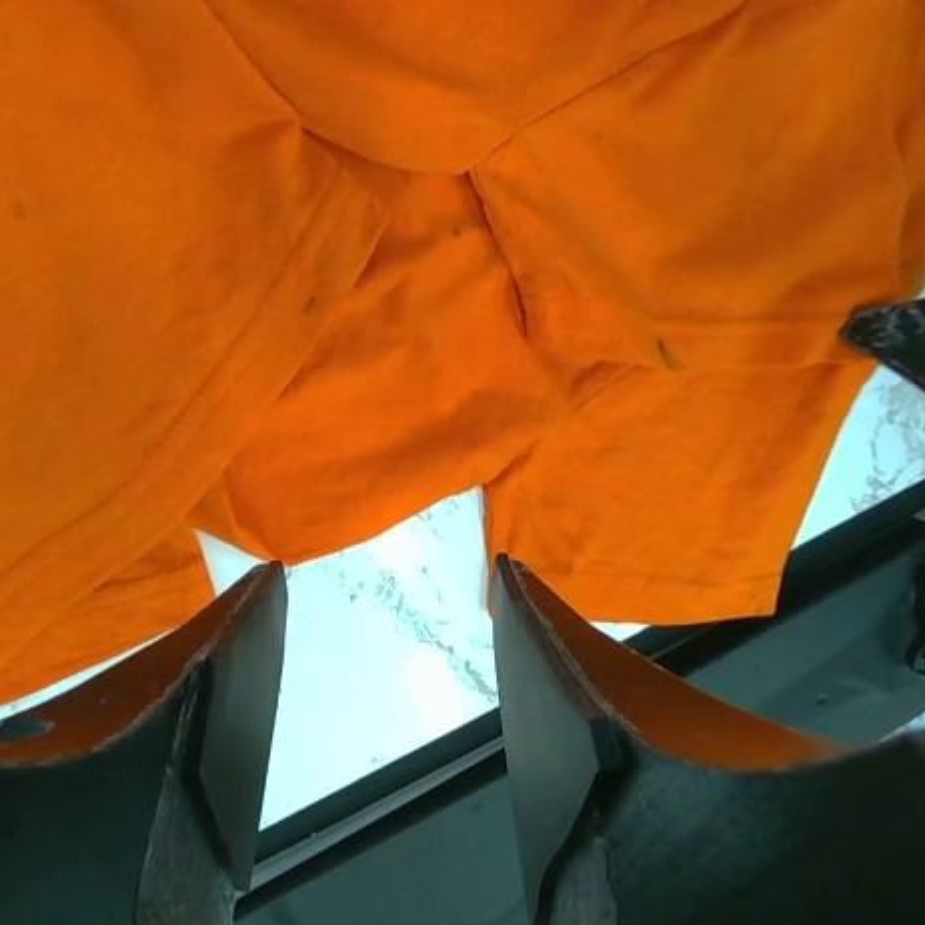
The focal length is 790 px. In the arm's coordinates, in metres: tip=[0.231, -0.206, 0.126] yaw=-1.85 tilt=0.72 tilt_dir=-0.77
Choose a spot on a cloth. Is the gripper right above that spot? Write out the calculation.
Cloth: pixel (273, 275)
Where the gripper would land: (254, 458)
Gap right in the image ≈ 0.003 m
Gap up in the image ≈ 0.057 m
Image right, in the arm's axes = (cos(yaw), sin(yaw)) = (cos(-1.85), sin(-1.85)) = (-0.276, -0.961)
Image up, in the arm's axes = (-sin(yaw), cos(yaw)) = (0.961, -0.276)
Move = gap right · image right + gap up · image up = 0.003 · (-0.276, -0.961) + 0.057 · (0.961, -0.276) = (0.054, -0.019) m
Target = tip + move = (0.231, -0.206) + (0.054, -0.019) = (0.285, -0.225) m
Length of the move = √(0.054² + (-0.019)²) = 0.057 m
Lined up (within 0.02 m)? 0.057 ≥ 0.02, so no
